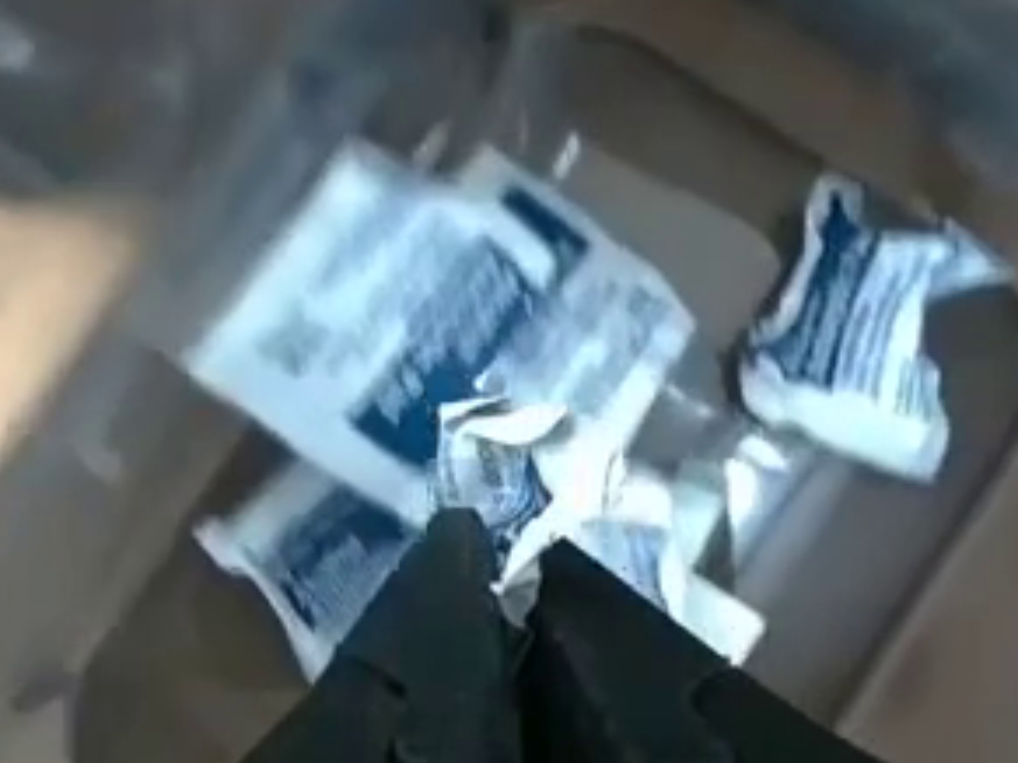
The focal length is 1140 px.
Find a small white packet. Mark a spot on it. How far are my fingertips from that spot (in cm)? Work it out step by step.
Where the fingertips would meet: at (514, 569), depth ≈ 11.0 cm
Small white packet: at (837, 372), depth ≈ 20.0 cm
Forward = object depth − fingertip depth = 20.0 − 11.0 = 9.0 cm
Right of the fingertips ≈ 6.6 cm
Down from the fingertips ≈ -1.9 cm
Straight-line distance = √(forward² + right² + down²) = √(9.0² + 6.6² + (-1.9)²) = 11.3 cm
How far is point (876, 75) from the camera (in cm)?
19.2
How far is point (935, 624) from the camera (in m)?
0.202
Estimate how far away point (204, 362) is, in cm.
16.6
